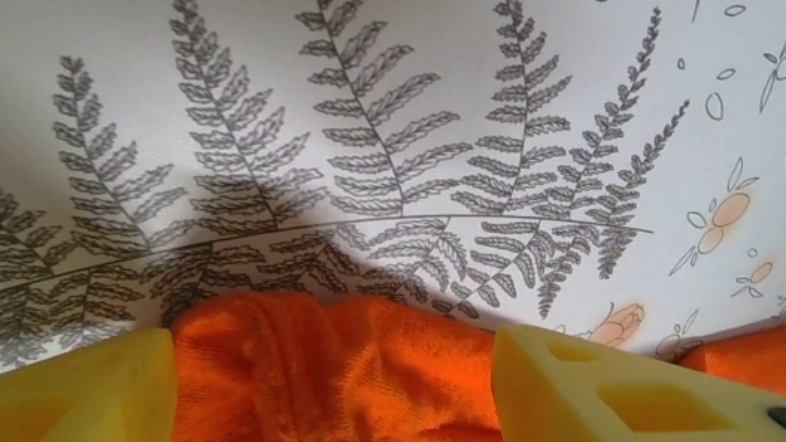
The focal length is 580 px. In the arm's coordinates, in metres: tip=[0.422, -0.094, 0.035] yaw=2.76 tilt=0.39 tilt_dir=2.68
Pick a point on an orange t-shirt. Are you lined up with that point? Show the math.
Orange t-shirt: pixel (319, 399)
Where the gripper would land: (304, 296)
Gap right in the picture ≈ -0.001 m
Gap up in the picture ≈ -0.017 m
Picture right, in the arm's axes = (cos(yaw), sin(yaw)) = (cos(2.76), sin(2.76)) = (-0.928, 0.372)
Picture up, in the arm's axes = (-sin(yaw), cos(yaw)) = (-0.372, -0.928)
Move = gap right × picture right + gap up × picture up = -0.001 × (-0.928, 0.372) + (-0.017) × (-0.372, -0.928) = (0.007, 0.015) m
Goal = tip + move = (0.422, -0.094) + (0.007, 0.015) = (0.429, -0.079) m
Distance to move = √(0.007² + 0.015²) = 0.017 m
Lined up (within 0.02 m)? 0.017 < 0.02, so yes
